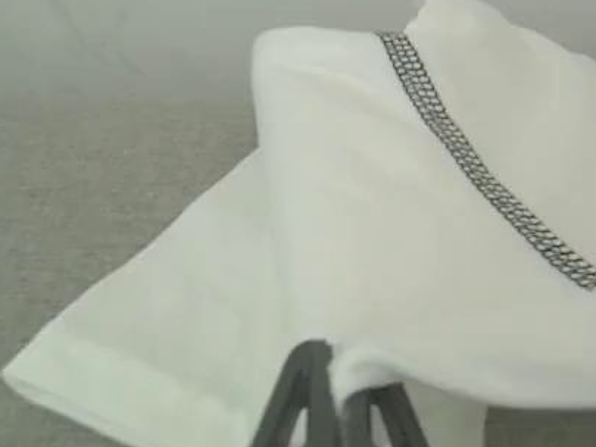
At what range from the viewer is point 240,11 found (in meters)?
0.355

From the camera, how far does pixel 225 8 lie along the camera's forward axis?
355 mm

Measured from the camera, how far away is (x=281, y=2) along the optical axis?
1.146 ft

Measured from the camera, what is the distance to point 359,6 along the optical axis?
348 millimetres

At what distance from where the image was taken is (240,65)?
0.380 metres

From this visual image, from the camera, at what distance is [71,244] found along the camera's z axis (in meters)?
0.201

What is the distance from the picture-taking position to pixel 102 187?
0.720ft

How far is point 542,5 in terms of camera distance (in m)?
0.339

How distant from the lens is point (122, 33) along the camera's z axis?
36.9 centimetres
